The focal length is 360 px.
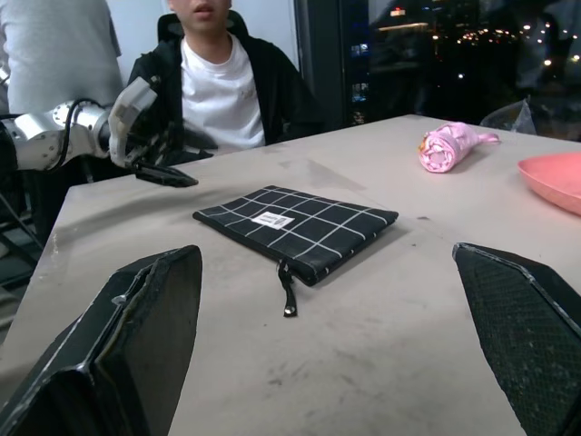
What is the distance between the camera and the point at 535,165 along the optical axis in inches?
16.72

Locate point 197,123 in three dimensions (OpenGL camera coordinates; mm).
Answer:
(-218, 233, -890)

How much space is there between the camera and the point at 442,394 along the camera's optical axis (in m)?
0.20

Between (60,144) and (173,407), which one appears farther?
(60,144)

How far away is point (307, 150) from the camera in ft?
2.44

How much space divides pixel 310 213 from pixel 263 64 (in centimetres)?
68.1

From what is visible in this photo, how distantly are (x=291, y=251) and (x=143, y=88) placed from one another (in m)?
0.26

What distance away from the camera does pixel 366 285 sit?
0.29 meters

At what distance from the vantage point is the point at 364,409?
0.19m

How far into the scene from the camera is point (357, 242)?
32.8cm

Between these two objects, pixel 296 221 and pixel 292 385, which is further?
pixel 296 221

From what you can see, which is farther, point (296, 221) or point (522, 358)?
point (296, 221)

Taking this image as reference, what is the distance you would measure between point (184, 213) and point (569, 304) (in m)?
0.46

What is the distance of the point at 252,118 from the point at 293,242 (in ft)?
2.18

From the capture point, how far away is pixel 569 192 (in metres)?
0.39

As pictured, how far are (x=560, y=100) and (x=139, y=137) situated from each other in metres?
1.11

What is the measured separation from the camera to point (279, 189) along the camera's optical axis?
495mm

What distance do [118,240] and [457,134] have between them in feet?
1.59

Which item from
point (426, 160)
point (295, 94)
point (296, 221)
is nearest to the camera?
point (296, 221)

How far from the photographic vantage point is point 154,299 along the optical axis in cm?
7.0

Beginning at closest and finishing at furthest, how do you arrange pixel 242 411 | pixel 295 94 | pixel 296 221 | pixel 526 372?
pixel 526 372 < pixel 242 411 < pixel 296 221 < pixel 295 94

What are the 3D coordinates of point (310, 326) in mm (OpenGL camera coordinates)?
(18, -78, -258)

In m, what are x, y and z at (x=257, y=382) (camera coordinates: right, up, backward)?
(-0.017, -0.101, -0.219)
